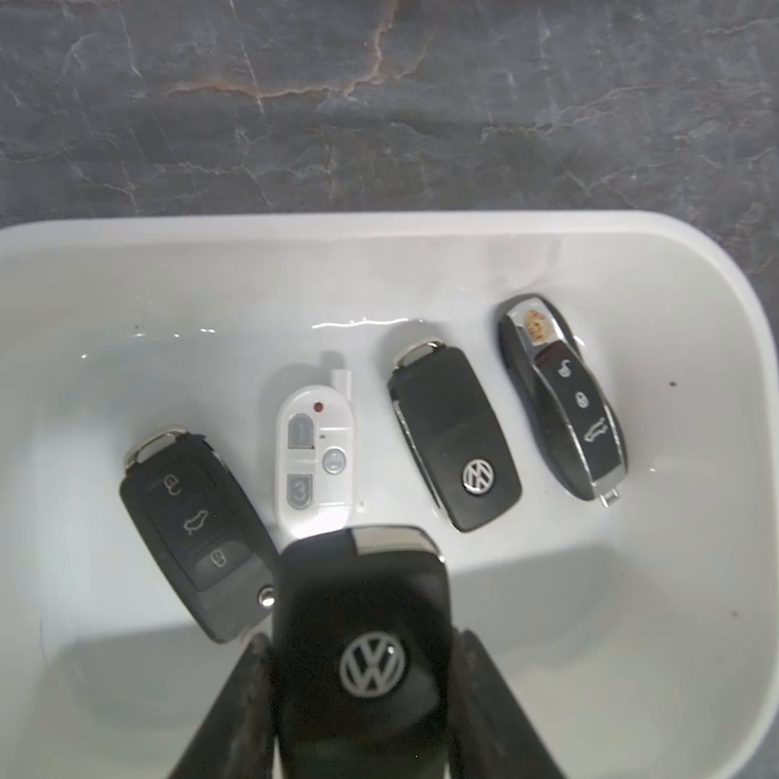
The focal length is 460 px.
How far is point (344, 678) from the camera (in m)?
0.079
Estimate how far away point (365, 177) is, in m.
0.182
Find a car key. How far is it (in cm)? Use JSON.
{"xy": [198, 523], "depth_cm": 14.9}
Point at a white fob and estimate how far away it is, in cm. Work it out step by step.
Location: (317, 418)
Endpoints: (276, 459), (354, 461)
Size in pixels = √((354 − 276)² + (461 − 459)²) = 78 px
Real size ≈ 2.7 cm
Distance from the camera = focal length × real size ÷ size in pixels = 460 × 2.7 ÷ 78 = 15.9 cm
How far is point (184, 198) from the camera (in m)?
0.168
